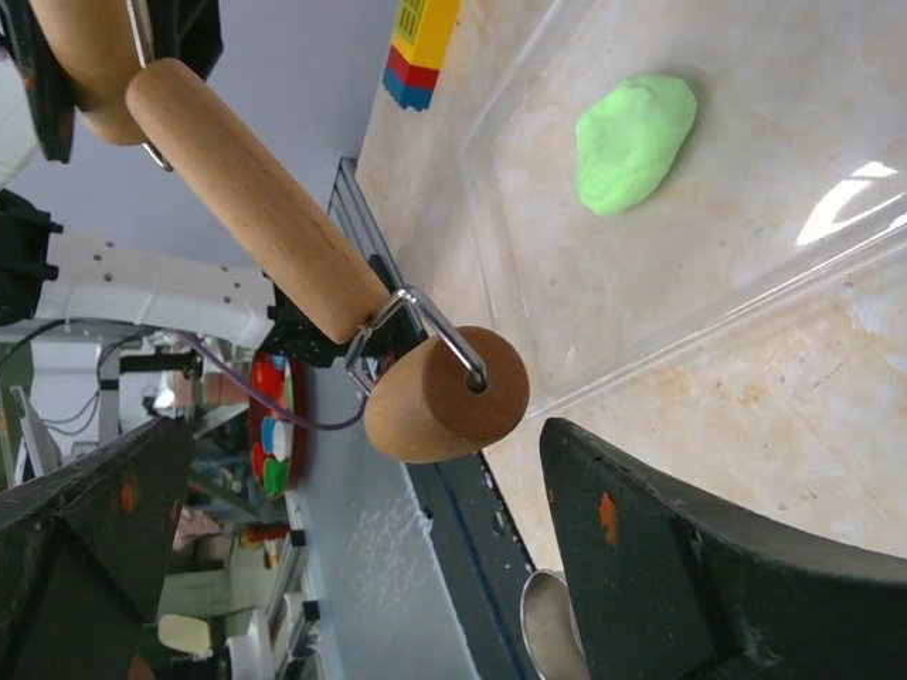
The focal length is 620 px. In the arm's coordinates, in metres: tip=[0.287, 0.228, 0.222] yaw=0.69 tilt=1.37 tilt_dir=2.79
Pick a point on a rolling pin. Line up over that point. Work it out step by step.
Rolling pin: at (432, 418)
Going straight down, the gripper lands at: (880, 428)
Gap right in the picture ~ 0.020 m (measured parallel to the ground, though from here the point appears left of the landing spot)
Gap up in the picture ~ 0.003 m
Picture right, in the arm's axes = (cos(yaw), sin(yaw)) = (cos(0.69), sin(0.69)) = (0.771, 0.637)
Picture up, in the arm's axes = (-sin(yaw), cos(yaw)) = (-0.637, 0.771)
Move = gap right * picture right + gap up * picture up = 0.020 * (0.771, 0.637) + 0.003 * (-0.637, 0.771) = (0.014, 0.015) m
Target = tip + move = (0.287, 0.228) + (0.014, 0.015) = (0.301, 0.243) m
Distance to move = sqrt(0.014**2 + 0.015**2) = 0.021 m
Lined up before moving (within 0.02 m)? 0.021 >= 0.02, so no
